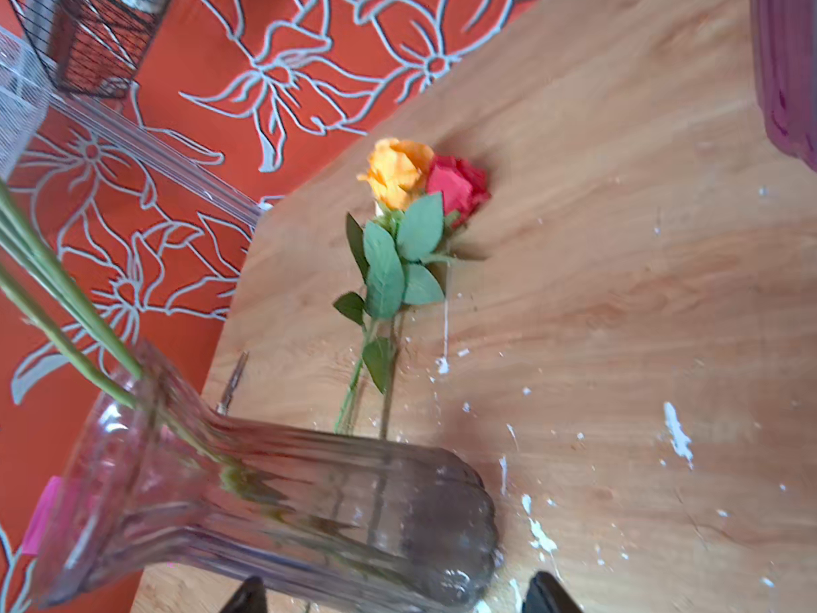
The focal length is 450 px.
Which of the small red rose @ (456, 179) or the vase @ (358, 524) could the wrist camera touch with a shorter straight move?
the vase
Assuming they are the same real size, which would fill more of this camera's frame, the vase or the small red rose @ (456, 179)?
the vase
